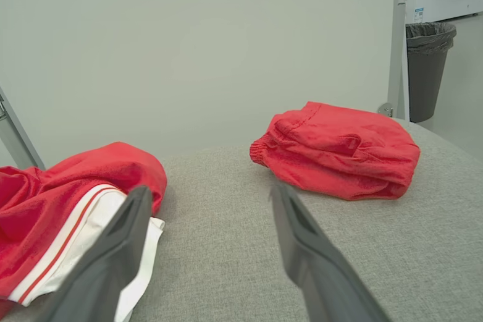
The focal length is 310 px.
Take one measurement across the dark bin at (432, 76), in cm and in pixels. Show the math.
Actual size ≈ 30.3 cm
Edges: (430, 23), (434, 110)
Apparent size = √((434 - 430)² + (110 - 23)²) = 87 px
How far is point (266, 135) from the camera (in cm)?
35.2
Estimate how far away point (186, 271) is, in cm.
25.7
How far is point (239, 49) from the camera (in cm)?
68.2
